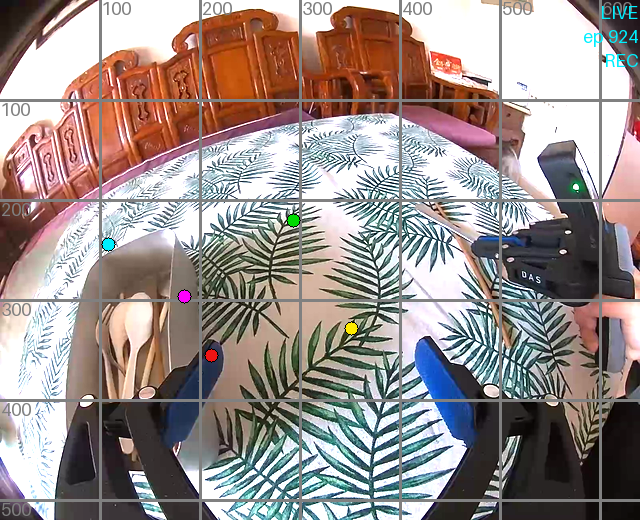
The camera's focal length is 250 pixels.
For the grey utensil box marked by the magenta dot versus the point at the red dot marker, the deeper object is the grey utensil box marked by the magenta dot.
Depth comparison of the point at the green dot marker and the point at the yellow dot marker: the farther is the point at the green dot marker.
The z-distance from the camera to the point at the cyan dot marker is 286 mm.
